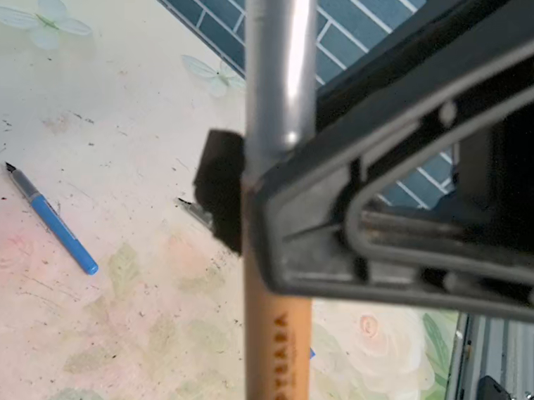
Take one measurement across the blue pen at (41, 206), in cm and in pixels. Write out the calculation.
Physical size ≈ 12.4 cm
Opposite edges: (7, 163), (95, 273)
Apparent size = √((95 − 7)² + (273 − 163)²) = 141 px
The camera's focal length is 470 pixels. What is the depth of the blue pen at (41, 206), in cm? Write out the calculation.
Depth = focal length × physical size / apparent size = 470 × 12.4 / 141 = 41.3 cm
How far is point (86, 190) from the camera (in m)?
0.450
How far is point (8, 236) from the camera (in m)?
0.385
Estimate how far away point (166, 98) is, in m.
0.598
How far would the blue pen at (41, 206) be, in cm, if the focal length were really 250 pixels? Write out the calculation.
Depth = focal length × physical size / apparent size = 250 × 12.4 / 141 = 22.0 cm
